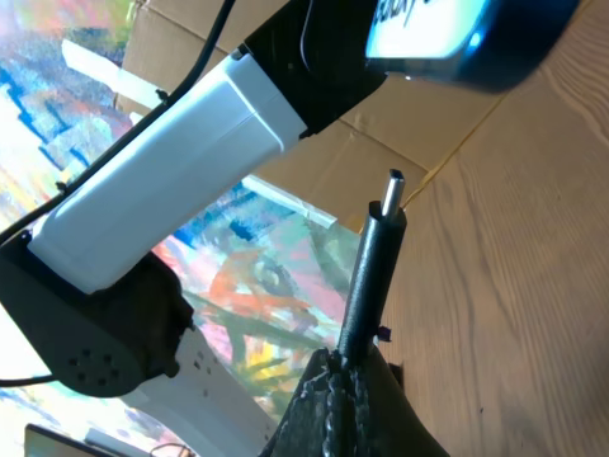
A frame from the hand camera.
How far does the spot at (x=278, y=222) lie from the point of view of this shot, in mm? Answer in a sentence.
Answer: The estimated depth of the spot at (x=278, y=222) from the camera is 944 millimetres.
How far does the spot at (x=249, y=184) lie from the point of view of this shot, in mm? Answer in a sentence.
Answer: The estimated depth of the spot at (x=249, y=184) from the camera is 890 millimetres.
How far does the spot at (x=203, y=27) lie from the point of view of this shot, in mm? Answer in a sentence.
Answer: The estimated depth of the spot at (x=203, y=27) from the camera is 687 millimetres.
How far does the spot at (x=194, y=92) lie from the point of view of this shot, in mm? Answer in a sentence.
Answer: The estimated depth of the spot at (x=194, y=92) from the camera is 214 millimetres.
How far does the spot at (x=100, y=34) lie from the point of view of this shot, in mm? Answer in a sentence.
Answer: The estimated depth of the spot at (x=100, y=34) from the camera is 731 millimetres.
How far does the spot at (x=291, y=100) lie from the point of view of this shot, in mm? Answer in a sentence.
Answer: The estimated depth of the spot at (x=291, y=100) from the camera is 204 millimetres.
